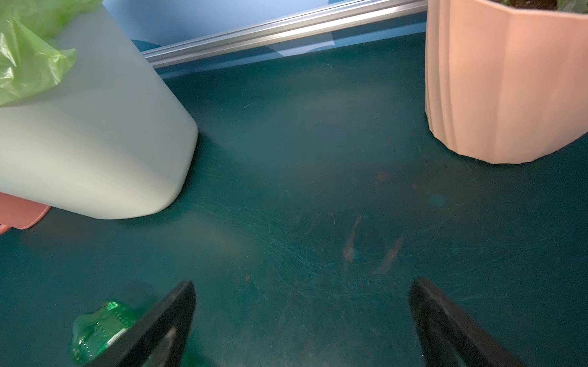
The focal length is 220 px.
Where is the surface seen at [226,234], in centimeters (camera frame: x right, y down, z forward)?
(-10.0, 6.9, 33.8)

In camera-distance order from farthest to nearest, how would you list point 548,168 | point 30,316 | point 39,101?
point 30,316
point 548,168
point 39,101

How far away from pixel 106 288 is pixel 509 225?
0.544 metres

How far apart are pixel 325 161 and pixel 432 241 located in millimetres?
168

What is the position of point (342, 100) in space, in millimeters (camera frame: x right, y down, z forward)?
(87, -141, 387)

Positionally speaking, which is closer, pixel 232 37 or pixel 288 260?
pixel 288 260

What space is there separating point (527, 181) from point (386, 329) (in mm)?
223

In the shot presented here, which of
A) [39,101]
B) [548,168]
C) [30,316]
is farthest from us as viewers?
[30,316]

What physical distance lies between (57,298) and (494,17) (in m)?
0.638

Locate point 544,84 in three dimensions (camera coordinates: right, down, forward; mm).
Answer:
(186, -69, 157)

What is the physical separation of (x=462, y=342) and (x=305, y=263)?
0.736 feet

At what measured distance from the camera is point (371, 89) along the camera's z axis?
1.236 ft

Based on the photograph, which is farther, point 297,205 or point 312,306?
point 297,205

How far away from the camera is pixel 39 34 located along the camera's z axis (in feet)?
0.635

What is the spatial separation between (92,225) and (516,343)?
622 mm

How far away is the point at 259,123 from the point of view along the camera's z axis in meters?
0.422

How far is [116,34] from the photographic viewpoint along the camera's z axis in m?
0.282

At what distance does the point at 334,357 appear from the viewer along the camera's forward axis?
0.784 feet

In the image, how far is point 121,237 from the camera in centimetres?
39.6

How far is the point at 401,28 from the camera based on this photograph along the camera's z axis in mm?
404

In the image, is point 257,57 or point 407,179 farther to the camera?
point 257,57

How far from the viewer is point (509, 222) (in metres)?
0.241

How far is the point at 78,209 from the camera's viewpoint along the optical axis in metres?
0.339
